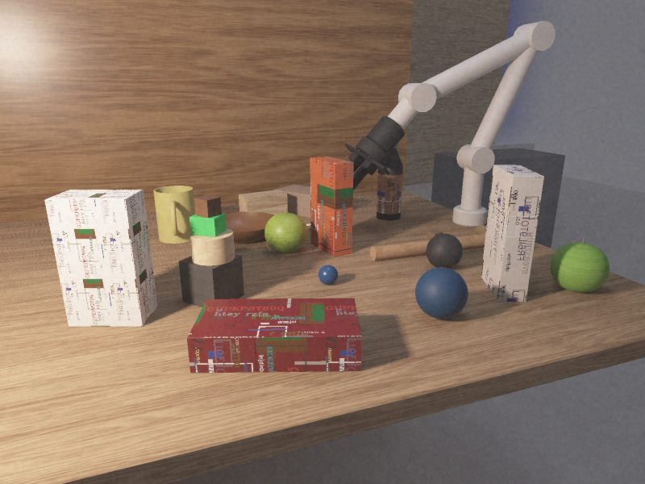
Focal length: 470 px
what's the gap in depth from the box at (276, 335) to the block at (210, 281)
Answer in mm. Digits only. 138
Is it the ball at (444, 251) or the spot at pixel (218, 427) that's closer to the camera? spot at pixel (218, 427)
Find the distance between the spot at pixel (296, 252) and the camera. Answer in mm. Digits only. 871
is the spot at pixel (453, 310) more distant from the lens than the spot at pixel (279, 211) No.
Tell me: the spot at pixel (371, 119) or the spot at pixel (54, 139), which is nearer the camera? spot at pixel (54, 139)
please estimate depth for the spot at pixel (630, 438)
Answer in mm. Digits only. 1492
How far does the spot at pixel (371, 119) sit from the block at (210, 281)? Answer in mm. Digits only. 834
